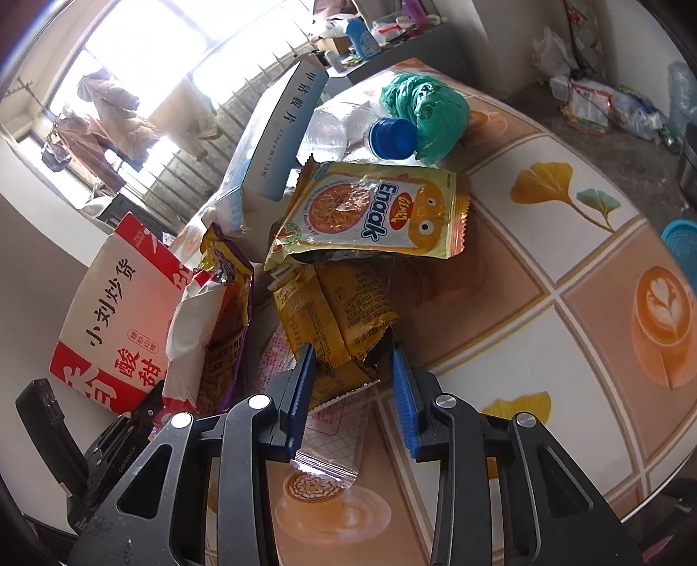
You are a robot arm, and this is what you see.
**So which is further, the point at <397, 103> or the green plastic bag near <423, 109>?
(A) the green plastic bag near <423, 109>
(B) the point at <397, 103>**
(B)

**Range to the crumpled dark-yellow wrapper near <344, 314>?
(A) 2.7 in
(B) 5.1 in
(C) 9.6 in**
(B)

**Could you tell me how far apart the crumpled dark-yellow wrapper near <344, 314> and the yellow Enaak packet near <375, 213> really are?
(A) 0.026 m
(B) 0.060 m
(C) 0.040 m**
(B)

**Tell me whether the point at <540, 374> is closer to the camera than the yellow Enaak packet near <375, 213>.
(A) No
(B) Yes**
(B)

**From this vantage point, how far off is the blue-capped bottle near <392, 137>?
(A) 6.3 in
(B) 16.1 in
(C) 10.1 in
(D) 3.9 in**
(A)

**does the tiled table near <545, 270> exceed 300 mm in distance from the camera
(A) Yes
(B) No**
(B)

